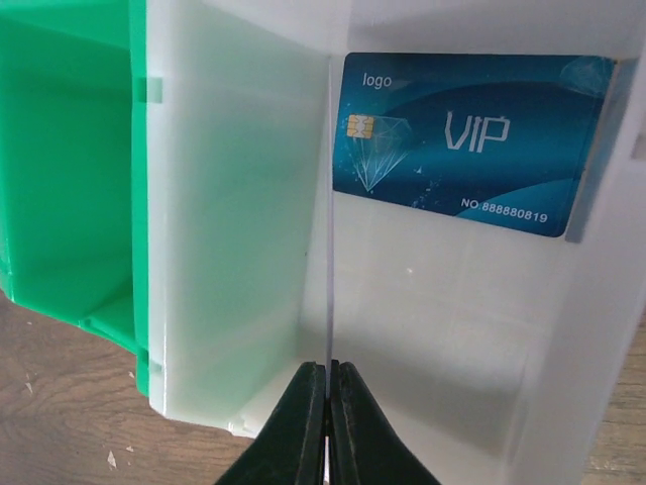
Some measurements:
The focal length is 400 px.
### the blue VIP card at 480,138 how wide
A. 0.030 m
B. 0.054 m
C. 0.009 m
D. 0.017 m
B

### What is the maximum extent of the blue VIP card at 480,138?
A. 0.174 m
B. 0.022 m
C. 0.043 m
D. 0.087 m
D

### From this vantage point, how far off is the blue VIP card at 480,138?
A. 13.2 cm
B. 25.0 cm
A

